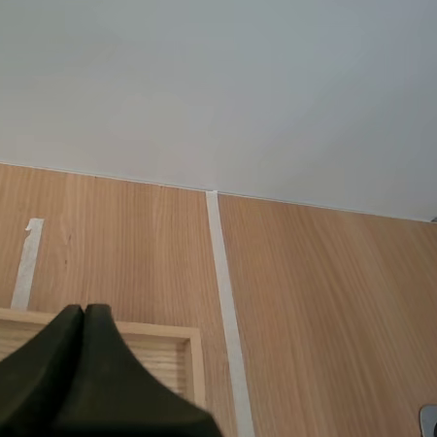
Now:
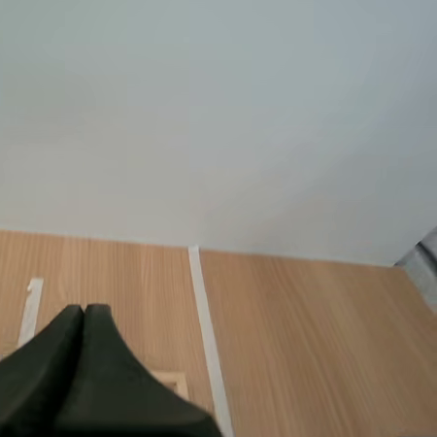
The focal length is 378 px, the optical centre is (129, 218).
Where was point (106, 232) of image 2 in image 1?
[115, 170]
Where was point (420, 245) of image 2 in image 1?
out of view
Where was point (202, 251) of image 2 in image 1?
[221, 195]
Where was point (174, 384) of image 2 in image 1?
[187, 340]
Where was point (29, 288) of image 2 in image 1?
[28, 229]
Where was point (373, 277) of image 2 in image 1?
[407, 232]
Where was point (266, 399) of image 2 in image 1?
[285, 358]
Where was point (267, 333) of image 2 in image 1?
[289, 288]
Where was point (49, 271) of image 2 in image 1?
[50, 210]
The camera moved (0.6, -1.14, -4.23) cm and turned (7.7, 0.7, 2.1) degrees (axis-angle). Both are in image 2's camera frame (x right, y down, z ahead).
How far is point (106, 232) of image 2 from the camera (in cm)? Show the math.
Same point in image 1: (115, 170)
Lens distortion: small
Corrected for the turn = (115, 170) rotated by (-7.7, -0.7, -2.1) degrees = (110, 222)
Shift in y = 222 − 232 = -10 px
Pixels from centre = 222 − 218 = 4 px
Depth = (focal length × move down − pixels from centre × move ahead) ÷ shift = (378 × (-1.14) − 4 × (-4.23)) ÷ (-10) = (-430.92 − (-16.92)) ÷ (-10) = -414 ÷ (-10) = 41.4 cm
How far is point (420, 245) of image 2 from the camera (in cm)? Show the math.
Same point in image 1: out of view, so can't triangulate
Depth by eye ≈ 42.9 cm
